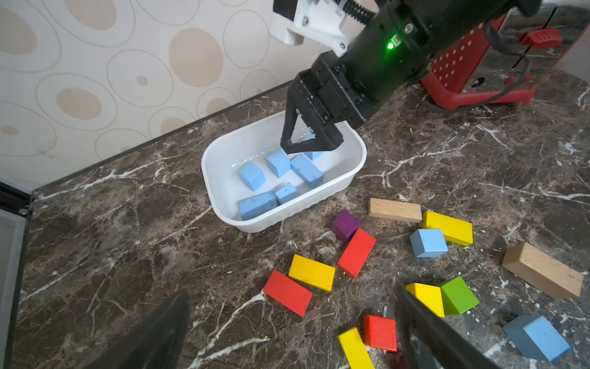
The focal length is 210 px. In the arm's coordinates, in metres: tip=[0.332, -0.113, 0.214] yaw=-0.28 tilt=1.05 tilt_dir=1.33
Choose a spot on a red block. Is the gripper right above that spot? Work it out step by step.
Red block: pixel (281, 287)
Spot straight below the gripper: (306, 318)
Offset right in the image ≈ -0.031 m
Offset up in the image ≈ 0.032 m
Image right, in the arm's axes = (cos(yaw), sin(yaw)) = (cos(-0.28), sin(-0.28)) = (0.961, -0.276)
Image up, in the arm's axes = (-sin(yaw), cos(yaw)) = (0.276, 0.961)
Move = offset right * image right + offset up * image up = -0.031 * (0.961, -0.276) + 0.032 * (0.276, 0.961) = (-0.021, 0.039) m
Target = tip + move = (0.332, -0.113) + (-0.021, 0.039) = (0.311, -0.074) m
Length of the move = sqrt((-0.021)^2 + 0.039^2) = 0.044 m
Lined up (within 0.02 m)? 0.044 >= 0.02, so no
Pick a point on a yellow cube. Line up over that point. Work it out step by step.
Yellow cube: pixel (308, 271)
Spot straight below the gripper: (306, 318)
Offset right in the image ≈ 0.005 m
Offset up in the image ≈ 0.050 m
Image right, in the arm's axes = (cos(yaw), sin(yaw)) = (cos(-0.28), sin(-0.28)) = (0.961, -0.276)
Image up, in the arm's axes = (-sin(yaw), cos(yaw)) = (0.276, 0.961)
Move = offset right * image right + offset up * image up = 0.005 * (0.961, -0.276) + 0.050 * (0.276, 0.961) = (0.019, 0.047) m
Target = tip + move = (0.332, -0.113) + (0.019, 0.047) = (0.351, -0.066) m
Length of the move = sqrt(0.019^2 + 0.047^2) = 0.051 m
Lined up before the move (within 0.02 m)? 0.051 >= 0.02, so no
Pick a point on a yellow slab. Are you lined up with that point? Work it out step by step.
Yellow slab: pixel (458, 229)
Spot straight below the gripper: (306, 318)
Offset right in the image ≈ 0.222 m
Offset up in the image ≈ 0.098 m
Image right, in the arm's axes = (cos(yaw), sin(yaw)) = (cos(-0.28), sin(-0.28)) = (0.961, -0.276)
Image up, in the arm's axes = (-sin(yaw), cos(yaw)) = (0.276, 0.961)
Move = offset right * image right + offset up * image up = 0.222 * (0.961, -0.276) + 0.098 * (0.276, 0.961) = (0.240, 0.033) m
Target = tip + move = (0.332, -0.113) + (0.240, 0.033) = (0.572, -0.080) m
Length of the move = sqrt(0.240^2 + 0.033^2) = 0.242 m
Lined up (within 0.02 m)? 0.242 >= 0.02, so no
